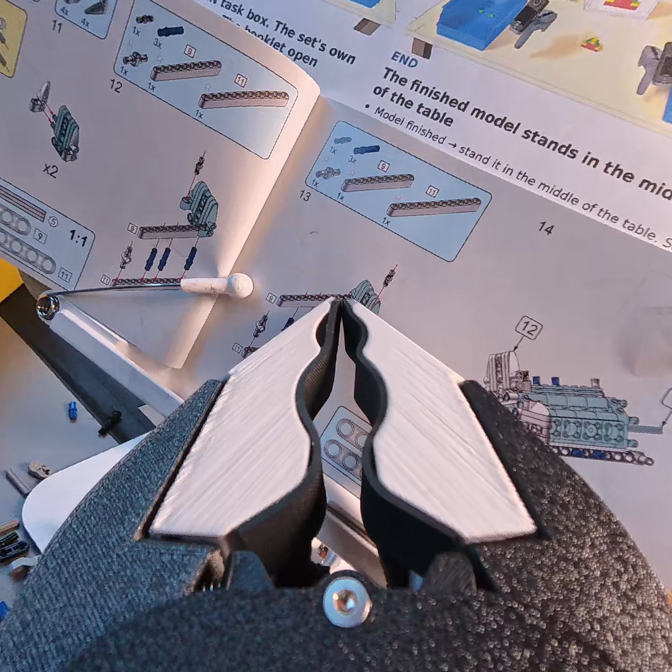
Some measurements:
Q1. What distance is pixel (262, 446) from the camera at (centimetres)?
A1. 7.9 centimetres

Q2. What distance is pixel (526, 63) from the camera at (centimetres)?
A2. 14.2 centimetres

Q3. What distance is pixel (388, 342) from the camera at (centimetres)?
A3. 11.1 centimetres

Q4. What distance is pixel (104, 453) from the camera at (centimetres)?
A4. 30.6 centimetres

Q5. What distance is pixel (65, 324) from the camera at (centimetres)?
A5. 17.5 centimetres

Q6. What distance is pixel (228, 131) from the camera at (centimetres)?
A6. 15.4 centimetres

